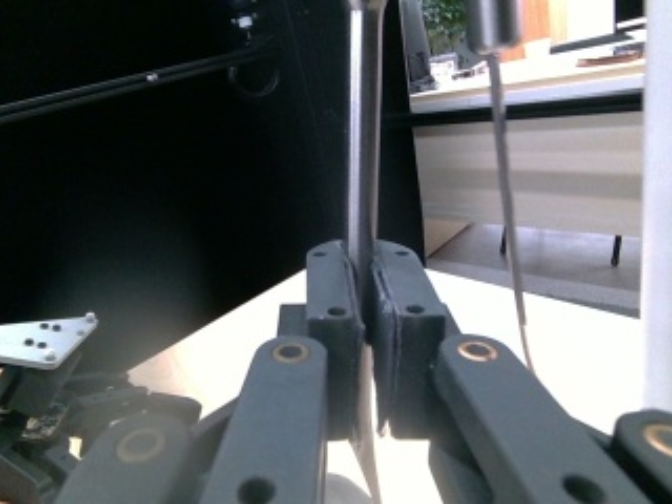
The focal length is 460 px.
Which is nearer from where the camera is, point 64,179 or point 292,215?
point 64,179

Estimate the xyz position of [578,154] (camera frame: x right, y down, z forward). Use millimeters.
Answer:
(705, -284, 1351)

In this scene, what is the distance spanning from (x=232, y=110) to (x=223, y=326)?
1017 mm

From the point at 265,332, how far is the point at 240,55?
3.654 feet

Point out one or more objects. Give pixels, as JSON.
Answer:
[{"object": "steel handle", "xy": [360, 127]}]

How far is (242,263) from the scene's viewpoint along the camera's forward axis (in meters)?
1.56

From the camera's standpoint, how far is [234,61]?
4.583 feet

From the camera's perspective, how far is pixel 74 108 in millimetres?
1138

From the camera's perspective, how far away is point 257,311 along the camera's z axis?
636mm

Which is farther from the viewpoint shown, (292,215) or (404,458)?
(292,215)

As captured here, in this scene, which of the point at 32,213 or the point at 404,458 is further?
the point at 32,213

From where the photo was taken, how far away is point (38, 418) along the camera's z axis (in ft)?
0.86

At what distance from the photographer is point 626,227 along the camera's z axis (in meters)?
1.34

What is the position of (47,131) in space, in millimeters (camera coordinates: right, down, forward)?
(-724, -303, 1106)

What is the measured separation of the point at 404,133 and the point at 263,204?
0.55 metres

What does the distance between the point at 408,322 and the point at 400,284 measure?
1.2 centimetres

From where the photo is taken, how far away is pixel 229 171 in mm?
1480

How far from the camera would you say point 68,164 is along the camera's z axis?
1149mm
